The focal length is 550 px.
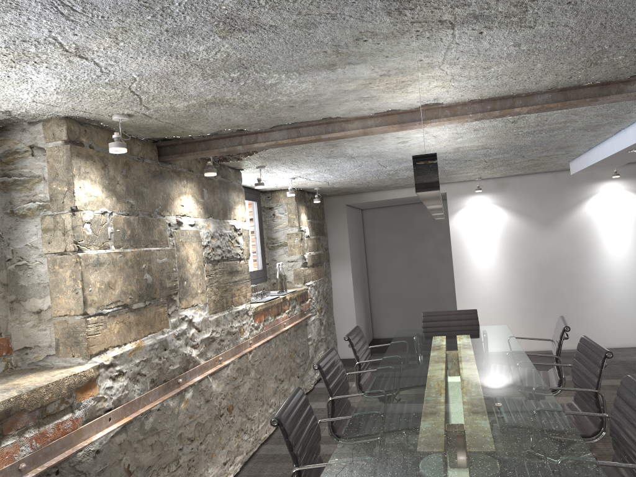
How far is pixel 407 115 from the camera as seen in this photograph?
9.32 feet

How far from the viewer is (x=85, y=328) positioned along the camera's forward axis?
7.78ft

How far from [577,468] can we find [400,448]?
609 millimetres

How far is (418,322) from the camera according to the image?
27.4 feet

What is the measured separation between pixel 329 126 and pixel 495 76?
3.00 ft

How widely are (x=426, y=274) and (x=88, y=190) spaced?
6.48 m

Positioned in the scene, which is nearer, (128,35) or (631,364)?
(128,35)

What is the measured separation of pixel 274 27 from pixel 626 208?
6.11m

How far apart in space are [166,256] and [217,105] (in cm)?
103

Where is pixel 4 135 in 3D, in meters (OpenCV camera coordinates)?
(-1.39, -0.45, 2.43)

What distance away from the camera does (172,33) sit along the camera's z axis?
161 cm

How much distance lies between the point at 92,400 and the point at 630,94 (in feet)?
9.10

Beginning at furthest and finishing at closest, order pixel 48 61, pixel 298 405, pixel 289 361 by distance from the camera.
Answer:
1. pixel 289 361
2. pixel 298 405
3. pixel 48 61

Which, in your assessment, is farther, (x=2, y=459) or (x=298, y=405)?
(x=298, y=405)

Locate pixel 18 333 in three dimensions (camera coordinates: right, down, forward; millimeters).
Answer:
(-1312, 417, 2412)

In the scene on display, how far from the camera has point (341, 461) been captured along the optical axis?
78.8 inches

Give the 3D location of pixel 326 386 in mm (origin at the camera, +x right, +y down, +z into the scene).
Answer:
(47, 834, 3100)

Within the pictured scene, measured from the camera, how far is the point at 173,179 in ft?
10.7

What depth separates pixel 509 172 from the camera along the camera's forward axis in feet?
20.7

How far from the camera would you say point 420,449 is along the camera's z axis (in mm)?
2047

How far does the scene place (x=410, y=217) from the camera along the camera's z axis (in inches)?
329

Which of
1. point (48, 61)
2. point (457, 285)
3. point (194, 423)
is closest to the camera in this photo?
point (48, 61)

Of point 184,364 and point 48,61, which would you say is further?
point 184,364
